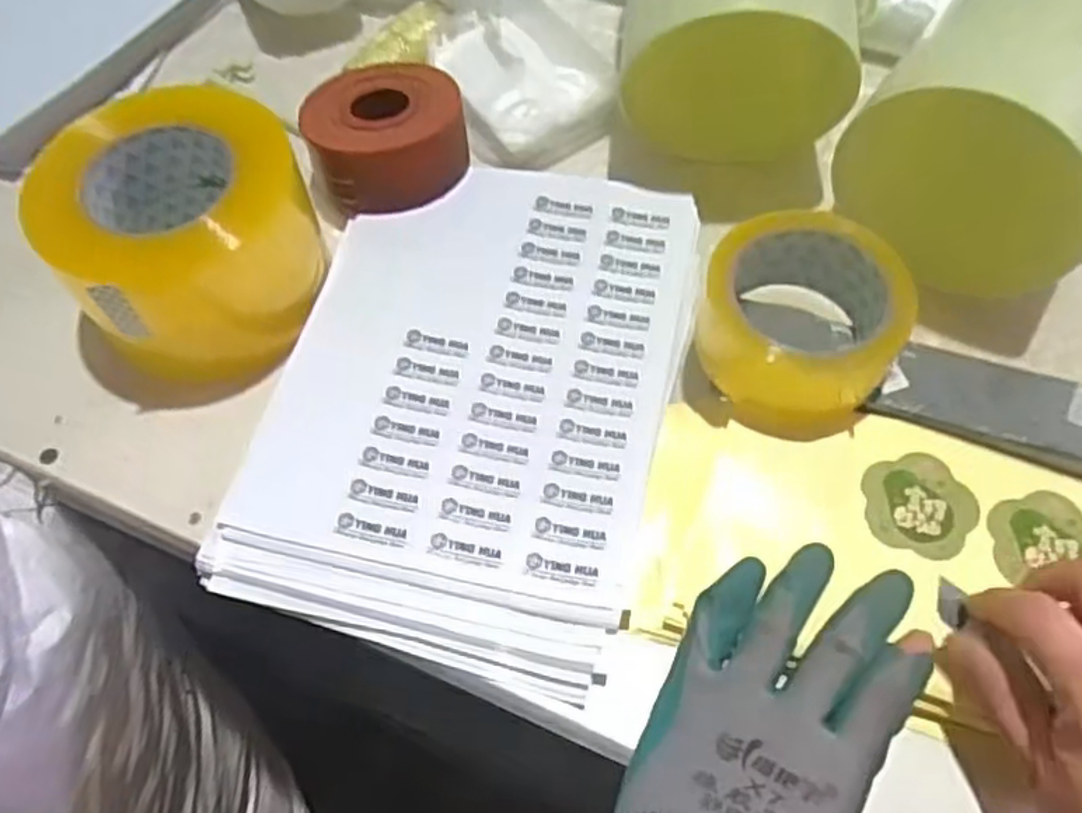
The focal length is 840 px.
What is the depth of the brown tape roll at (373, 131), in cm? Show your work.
Edge pixels: (299, 131), (467, 131)
Real size ≈ 10.5 cm
Size in pixels = 467 − 299 = 168 px
Depth = focal length × real size ÷ size in pixels = 840 × 10.5 ÷ 168 = 52.5 cm
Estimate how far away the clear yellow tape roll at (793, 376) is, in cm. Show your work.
Edge pixels: (808, 209), (808, 440)
Real size ≈ 11.8 cm
Size in pixels = 440 − 209 = 231 px
Depth = focal length × real size ÷ size in pixels = 840 × 11.8 ÷ 231 = 42.9 cm
